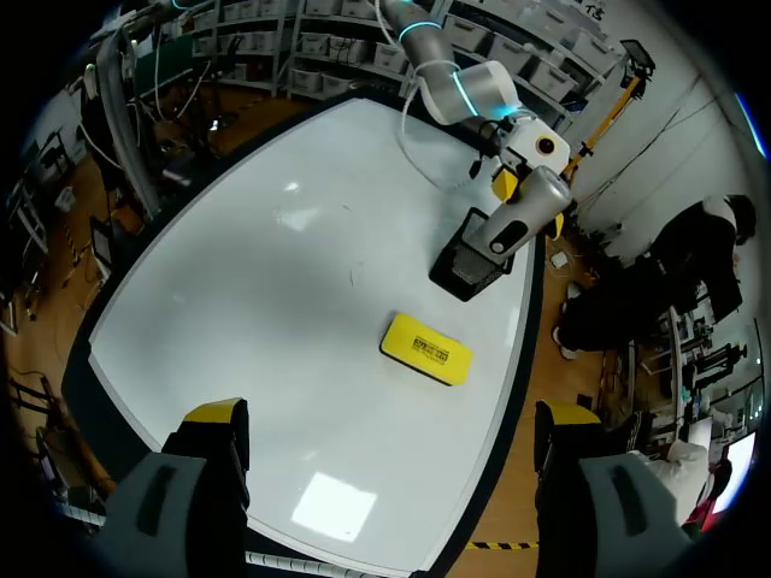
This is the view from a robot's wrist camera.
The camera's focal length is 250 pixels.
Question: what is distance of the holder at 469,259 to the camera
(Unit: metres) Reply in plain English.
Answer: The holder at 469,259 is at a depth of 0.296 metres.

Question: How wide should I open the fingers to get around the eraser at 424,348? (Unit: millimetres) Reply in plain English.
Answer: To fit around the eraser at 424,348, the fingers should spread 54 millimetres.

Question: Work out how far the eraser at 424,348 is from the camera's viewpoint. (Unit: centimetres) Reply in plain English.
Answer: The estimated depth of the eraser at 424,348 from the camera is 29.3 centimetres.

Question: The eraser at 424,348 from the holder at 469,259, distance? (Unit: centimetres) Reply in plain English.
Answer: The distance of the eraser at 424,348 from the holder at 469,259 is about 12.0 centimetres.

